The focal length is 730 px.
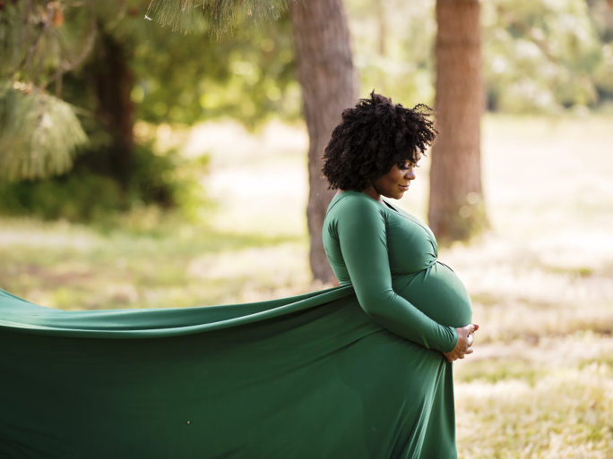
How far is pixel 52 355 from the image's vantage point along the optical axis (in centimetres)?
336

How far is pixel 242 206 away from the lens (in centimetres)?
2263

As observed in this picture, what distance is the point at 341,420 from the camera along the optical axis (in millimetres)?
3075

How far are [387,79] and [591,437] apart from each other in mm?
11773

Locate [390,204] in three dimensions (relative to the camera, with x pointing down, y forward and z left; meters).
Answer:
(-0.11, 3.18, -0.37)

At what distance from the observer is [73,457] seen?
10.9ft

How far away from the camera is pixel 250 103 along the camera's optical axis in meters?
18.2

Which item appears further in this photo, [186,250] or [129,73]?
[129,73]

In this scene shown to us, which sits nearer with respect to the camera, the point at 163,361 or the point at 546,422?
the point at 163,361

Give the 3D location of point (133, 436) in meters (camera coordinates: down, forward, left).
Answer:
(0.94, 3.29, 0.78)

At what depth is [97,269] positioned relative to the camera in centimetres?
1143

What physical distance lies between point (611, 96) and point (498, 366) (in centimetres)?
3960

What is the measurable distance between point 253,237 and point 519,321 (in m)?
9.85

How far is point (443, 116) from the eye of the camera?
11.4 meters

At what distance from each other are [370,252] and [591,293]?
594 centimetres

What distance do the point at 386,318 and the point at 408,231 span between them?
0.37 metres

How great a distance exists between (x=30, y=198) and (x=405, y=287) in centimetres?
1548

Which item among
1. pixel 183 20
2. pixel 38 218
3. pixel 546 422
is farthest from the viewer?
pixel 38 218

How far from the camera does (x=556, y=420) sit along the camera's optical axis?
14.8 ft

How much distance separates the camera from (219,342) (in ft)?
10.7

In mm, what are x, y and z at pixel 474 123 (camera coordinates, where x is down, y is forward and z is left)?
(-1669, 11395, -2629)

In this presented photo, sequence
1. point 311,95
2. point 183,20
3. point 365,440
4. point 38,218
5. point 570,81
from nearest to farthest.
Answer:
point 365,440, point 183,20, point 311,95, point 570,81, point 38,218

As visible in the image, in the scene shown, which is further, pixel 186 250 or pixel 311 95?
pixel 186 250
